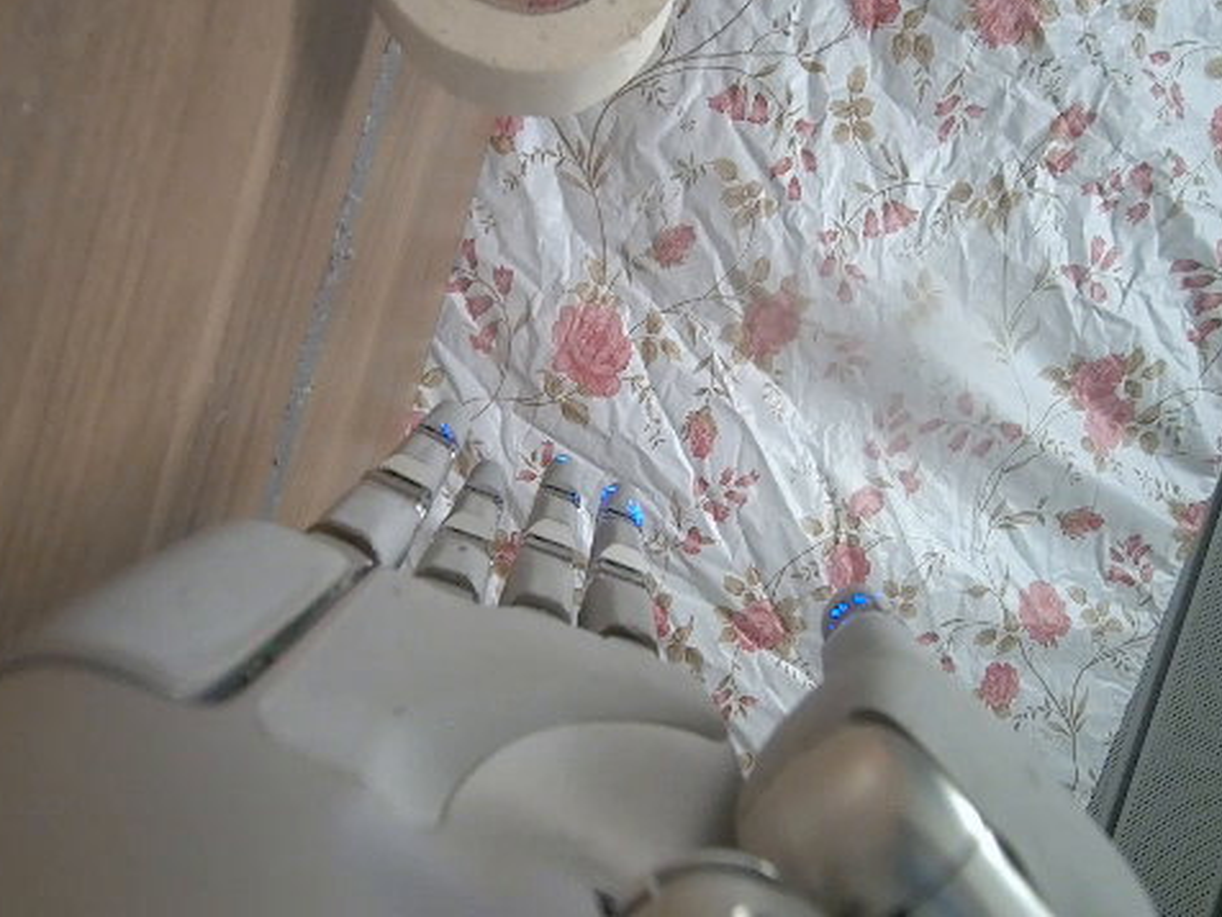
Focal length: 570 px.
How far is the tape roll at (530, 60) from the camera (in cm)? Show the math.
Actual size ≈ 8.0 cm
Opposite edges: (406, 53), (650, 53)
Size in pixels = 650 - 406 = 244 px
Distance = focal length × actual size / size in pixels = 570 × 8.0 / 244 = 18.7 cm
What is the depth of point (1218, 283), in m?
0.556
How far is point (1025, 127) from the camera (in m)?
0.532
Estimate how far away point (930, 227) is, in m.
0.545
